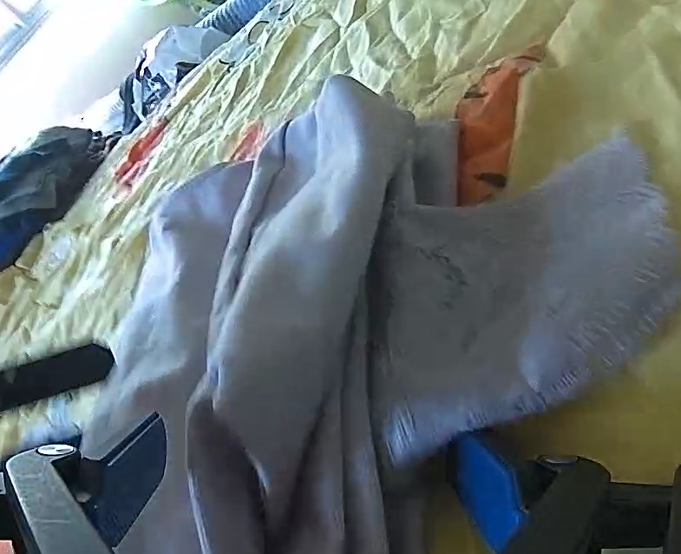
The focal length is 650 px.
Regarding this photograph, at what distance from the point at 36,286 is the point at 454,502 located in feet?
2.147

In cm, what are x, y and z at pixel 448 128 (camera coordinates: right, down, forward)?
(4.1, -5.6, 23.9)

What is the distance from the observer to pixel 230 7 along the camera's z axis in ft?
2.838

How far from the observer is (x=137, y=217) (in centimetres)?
52.2

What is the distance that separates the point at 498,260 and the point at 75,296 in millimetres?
438

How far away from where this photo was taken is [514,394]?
14.0cm

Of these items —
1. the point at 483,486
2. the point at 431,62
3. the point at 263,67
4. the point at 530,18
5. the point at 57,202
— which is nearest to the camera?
the point at 483,486

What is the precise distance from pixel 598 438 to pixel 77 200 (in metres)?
0.828

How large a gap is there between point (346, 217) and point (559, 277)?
5.7cm

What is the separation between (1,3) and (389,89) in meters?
2.316

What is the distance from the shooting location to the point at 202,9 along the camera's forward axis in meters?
2.035

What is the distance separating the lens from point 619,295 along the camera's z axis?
0.138 m

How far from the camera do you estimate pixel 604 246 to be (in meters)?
0.149

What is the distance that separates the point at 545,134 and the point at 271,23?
47.8 cm

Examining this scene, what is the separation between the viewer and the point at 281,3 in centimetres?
63.3

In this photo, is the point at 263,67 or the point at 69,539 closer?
the point at 69,539

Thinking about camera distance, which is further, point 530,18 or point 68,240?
point 68,240

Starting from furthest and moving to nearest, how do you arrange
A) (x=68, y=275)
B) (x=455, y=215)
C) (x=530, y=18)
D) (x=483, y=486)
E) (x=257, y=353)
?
1. (x=68, y=275)
2. (x=530, y=18)
3. (x=455, y=215)
4. (x=257, y=353)
5. (x=483, y=486)

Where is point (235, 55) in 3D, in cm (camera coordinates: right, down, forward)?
(-10.8, -23.2, 64.3)

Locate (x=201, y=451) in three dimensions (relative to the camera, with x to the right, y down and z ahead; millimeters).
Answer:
(-32, 40, 142)

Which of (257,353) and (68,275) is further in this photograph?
(68,275)

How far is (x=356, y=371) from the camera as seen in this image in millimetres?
150

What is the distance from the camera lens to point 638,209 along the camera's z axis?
5.82 inches
